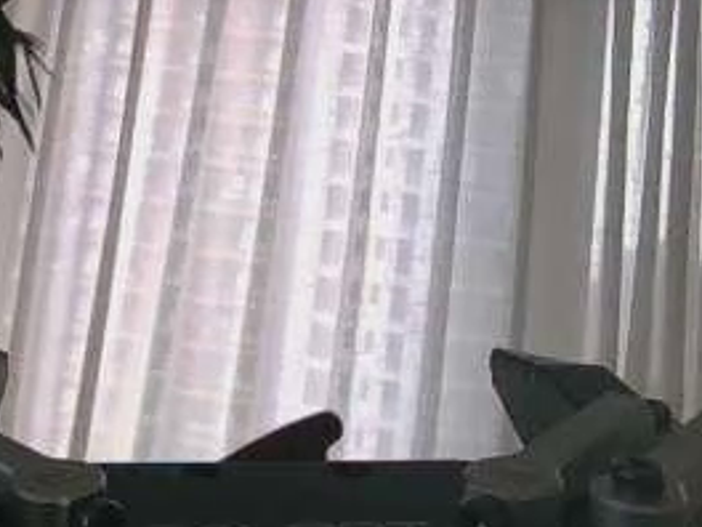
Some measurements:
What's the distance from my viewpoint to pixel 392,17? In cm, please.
249
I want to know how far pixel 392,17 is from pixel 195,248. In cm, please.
72
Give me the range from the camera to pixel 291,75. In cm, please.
247
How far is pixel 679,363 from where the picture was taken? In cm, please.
248
